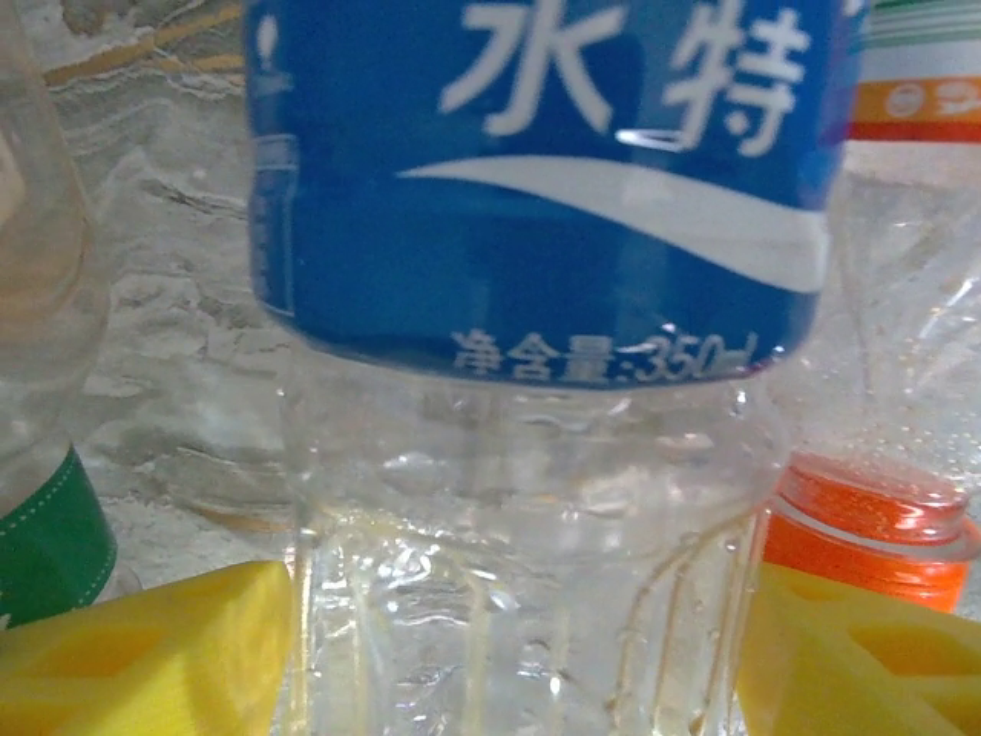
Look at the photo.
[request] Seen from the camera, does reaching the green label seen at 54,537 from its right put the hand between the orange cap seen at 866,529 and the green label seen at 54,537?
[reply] yes
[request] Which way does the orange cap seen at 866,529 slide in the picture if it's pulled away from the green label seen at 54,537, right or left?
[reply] right
